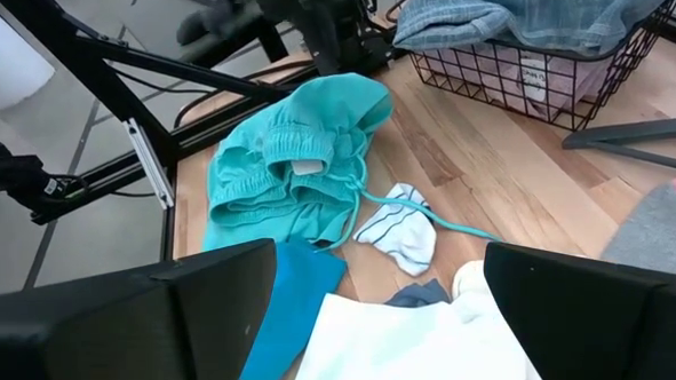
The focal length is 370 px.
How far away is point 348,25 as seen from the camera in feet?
1.96

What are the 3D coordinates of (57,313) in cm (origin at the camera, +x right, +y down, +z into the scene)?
(-3.3, 1.4, 4.4)

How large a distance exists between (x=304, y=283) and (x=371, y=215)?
0.12 meters

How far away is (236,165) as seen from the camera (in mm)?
547

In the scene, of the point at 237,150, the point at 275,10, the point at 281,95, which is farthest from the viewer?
the point at 281,95

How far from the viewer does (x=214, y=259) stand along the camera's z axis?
7.8 cm

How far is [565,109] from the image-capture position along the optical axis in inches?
17.49

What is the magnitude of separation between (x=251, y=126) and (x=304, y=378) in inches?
13.37

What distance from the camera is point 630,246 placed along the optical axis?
32.8 cm

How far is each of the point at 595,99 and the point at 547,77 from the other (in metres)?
0.07

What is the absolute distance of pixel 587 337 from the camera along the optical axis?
7.0cm

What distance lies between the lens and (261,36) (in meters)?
0.87

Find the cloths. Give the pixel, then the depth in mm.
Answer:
(295, 157), 421 mm

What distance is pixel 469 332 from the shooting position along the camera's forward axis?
1.074ft

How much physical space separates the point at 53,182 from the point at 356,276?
63.6 cm

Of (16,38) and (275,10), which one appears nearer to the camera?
(275,10)

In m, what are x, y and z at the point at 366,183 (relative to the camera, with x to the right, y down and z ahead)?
(0.038, -0.008, 0.490)

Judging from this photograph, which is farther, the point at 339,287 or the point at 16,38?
the point at 16,38
